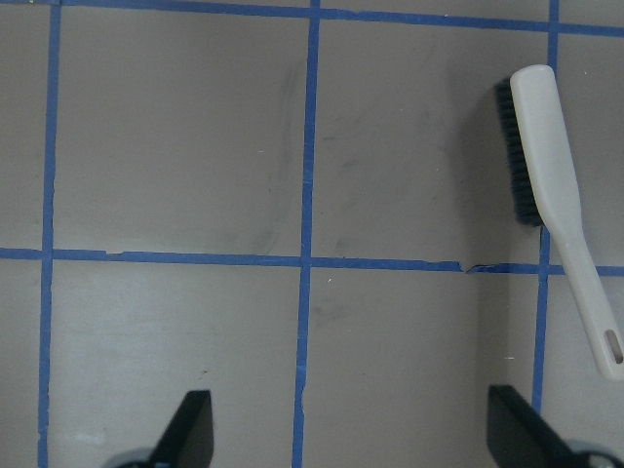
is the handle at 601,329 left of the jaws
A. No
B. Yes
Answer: A
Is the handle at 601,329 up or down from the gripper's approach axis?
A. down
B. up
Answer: A
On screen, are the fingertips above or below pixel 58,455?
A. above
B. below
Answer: A
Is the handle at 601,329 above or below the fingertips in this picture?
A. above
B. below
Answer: A
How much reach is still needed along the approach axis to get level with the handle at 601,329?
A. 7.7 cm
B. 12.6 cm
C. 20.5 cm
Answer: C
